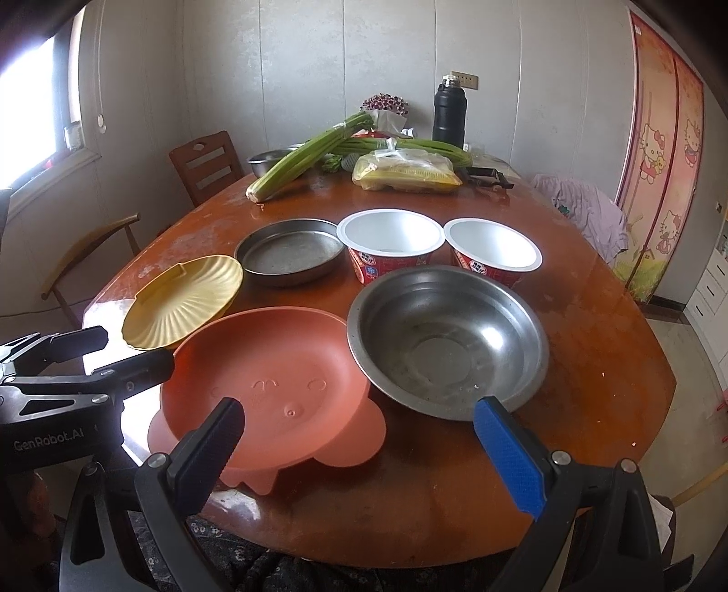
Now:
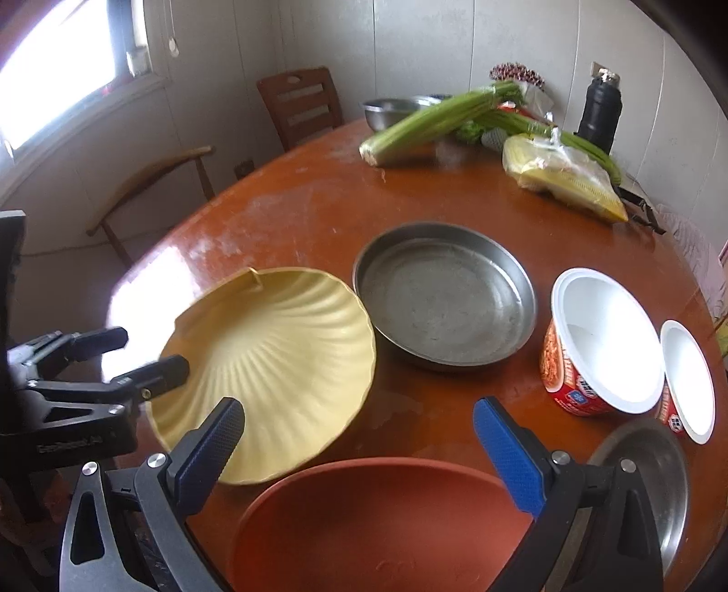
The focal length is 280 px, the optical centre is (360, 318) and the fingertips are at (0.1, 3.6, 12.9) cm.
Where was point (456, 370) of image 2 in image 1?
[295, 279]
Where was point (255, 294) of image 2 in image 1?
[183, 278]
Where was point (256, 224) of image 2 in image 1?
[179, 251]
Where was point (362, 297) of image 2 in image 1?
[240, 262]
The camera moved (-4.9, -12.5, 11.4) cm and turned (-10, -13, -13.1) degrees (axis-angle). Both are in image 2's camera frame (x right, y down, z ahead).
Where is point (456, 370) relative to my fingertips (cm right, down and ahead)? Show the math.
Same point in image 1: (295, 279)
Lens distortion: small
Without the rotation = (295, 279) rotated by (10, 13, 13.1) degrees = (374, 222)
Parallax in y = 222 - 370 = -148 px
Pixels from centre = 222 - 318 = -96 px
Depth = (focal length · move down - pixels from centre · move ahead) / parallax = (280 · (-12.5) - (-96) · 11.4) / (-148) = (-3500 - (-1094.4)) / (-148) = -2405.6 / (-148) = 16.3 cm
Right of the camera ≈ 5.9 cm
Down from the camera ≈ 3.2 cm
Offset = (right, down, depth) - fingertips = (5.9, 3.2, 16.3) - (0.1, 3.6, 12.9) = (5.8, -0.4, 3.4) cm
Is that point where the fingertips would close? no
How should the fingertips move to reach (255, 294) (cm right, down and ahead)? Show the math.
Same point in image 1: (183, 278)
Lens distortion: too large to triangulate
Estimated depth ≈ 19.8 cm
Right of the camera ≈ -7.8 cm
Down from the camera ≈ -1.8 cm
Offset = (right, down, depth) - fingertips = (-7.8, -1.8, 19.8) - (0.1, 3.6, 12.9) = (-7.9, -5.4, 6.9) cm
Is that point where the fingertips would close? no
